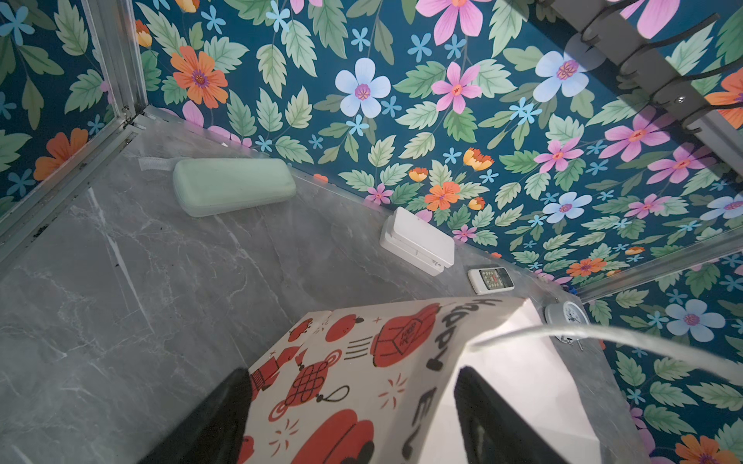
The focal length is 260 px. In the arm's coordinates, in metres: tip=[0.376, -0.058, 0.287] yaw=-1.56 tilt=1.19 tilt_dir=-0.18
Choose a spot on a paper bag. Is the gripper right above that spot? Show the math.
Paper bag: at (352, 381)
Where the gripper would land: (281, 419)
Offset right in the picture ~ 0.030 m
Offset up in the picture ~ 0.016 m
Picture right, in the arm's axes = (cos(yaw), sin(yaw)) = (cos(-1.56), sin(-1.56)) = (0.011, -1.000)
Picture up, in the arm's axes = (-sin(yaw), cos(yaw)) = (1.000, 0.011)
Move = offset right * picture right + offset up * picture up = 0.030 * (0.011, -1.000) + 0.016 * (1.000, 0.011) = (0.016, -0.030) m
Target = tip + move = (0.376, -0.058) + (0.016, -0.030) = (0.392, -0.088) m
Distance to move = sqrt(0.016**2 + (-0.030)**2) = 0.034 m
Lined up (within 0.02 m)? 0.034 >= 0.02, so no
